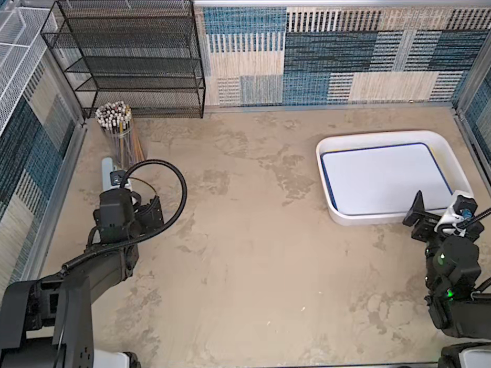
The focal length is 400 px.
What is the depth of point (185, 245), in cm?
95.2
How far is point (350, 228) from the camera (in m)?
0.96
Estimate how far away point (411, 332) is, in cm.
82.8
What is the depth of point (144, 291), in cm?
88.5
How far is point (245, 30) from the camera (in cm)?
107.0
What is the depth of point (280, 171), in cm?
109.0
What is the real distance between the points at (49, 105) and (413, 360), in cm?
109.3
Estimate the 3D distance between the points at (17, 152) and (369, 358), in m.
0.91
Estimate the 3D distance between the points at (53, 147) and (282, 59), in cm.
69.9
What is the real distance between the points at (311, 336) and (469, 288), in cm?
31.9
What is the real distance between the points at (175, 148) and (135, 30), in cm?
33.6
